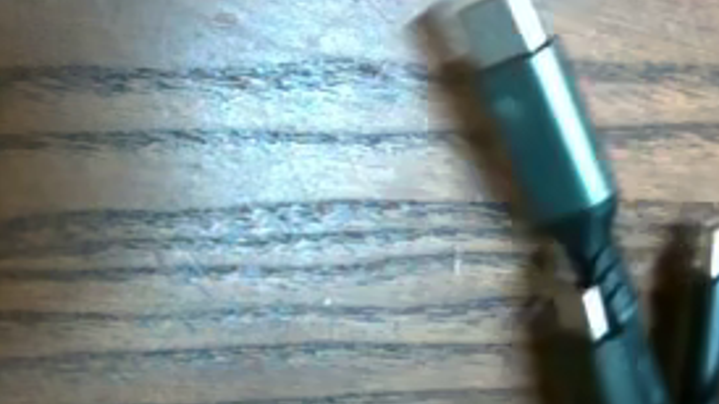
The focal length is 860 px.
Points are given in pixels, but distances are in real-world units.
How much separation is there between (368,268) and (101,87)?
0.041 m

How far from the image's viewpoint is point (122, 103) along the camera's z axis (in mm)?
104

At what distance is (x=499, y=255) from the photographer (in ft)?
0.396

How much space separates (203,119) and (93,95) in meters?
0.013

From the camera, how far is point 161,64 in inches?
4.13

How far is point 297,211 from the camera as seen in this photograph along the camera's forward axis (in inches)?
4.38

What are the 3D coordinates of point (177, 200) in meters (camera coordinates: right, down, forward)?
(-0.023, 0.000, 0.106)

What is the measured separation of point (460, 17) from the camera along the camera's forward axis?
116 mm

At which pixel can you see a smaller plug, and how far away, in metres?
(709, 318), 0.128 metres

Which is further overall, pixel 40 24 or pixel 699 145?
pixel 699 145

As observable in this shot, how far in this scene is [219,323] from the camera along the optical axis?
0.109m

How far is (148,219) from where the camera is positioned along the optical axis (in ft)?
0.346

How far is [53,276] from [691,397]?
93 mm

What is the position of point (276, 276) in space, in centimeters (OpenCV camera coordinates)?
(-1.1, 1.0, 11.1)

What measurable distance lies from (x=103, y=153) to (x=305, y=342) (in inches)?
1.39

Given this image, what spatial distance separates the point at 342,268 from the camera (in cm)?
11.3

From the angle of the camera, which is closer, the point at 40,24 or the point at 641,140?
the point at 40,24

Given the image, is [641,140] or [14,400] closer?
[14,400]
